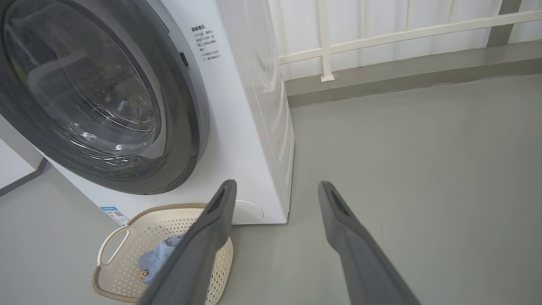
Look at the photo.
In this image, the depth of the white railing located at (381, 37) is roughly 95.5 centimetres.
The image puts the spot at pixel (278, 180) at a depth of 49.8 centimetres.
The segment joining the white railing located at (381, 37) and the spot at pixel (343, 159) has a length of 66.3 centimetres.
